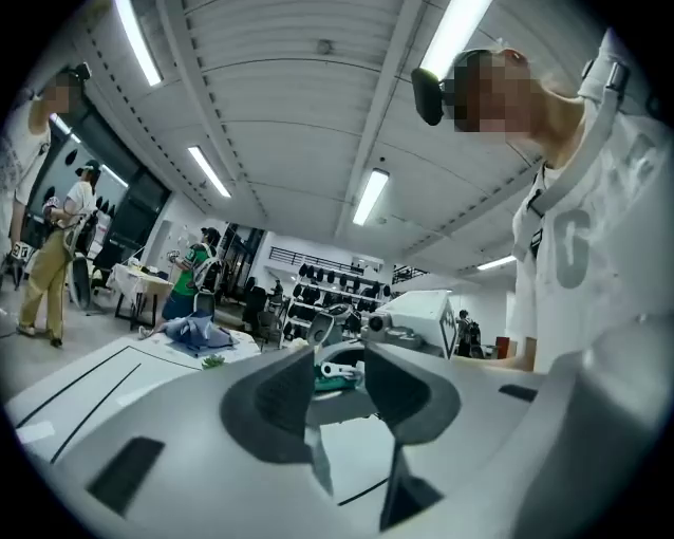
Which of the spot at (x=334, y=280) or the spot at (x=429, y=170) is the shorter distance from the camera?
Answer:
The spot at (x=429, y=170).
Let me know the depth of the spot at (x=328, y=175). I need it in cm.
Answer:
Approximately 218 centimeters.
which one closer to camera, the spot at (x=377, y=135) or the spot at (x=315, y=186)?
Answer:
The spot at (x=377, y=135).
Quick one: depth of the spot at (x=310, y=190) (cm)?
Answer:
Approximately 260 centimeters.
please estimate depth for the spot at (x=260, y=136)
I need it in cm.
Answer:
Approximately 161 centimeters.
Taking depth into account, what's the distance between the spot at (x=334, y=280) and the spot at (x=377, y=135) (cm)?
Answer:
Approximately 258 centimeters.
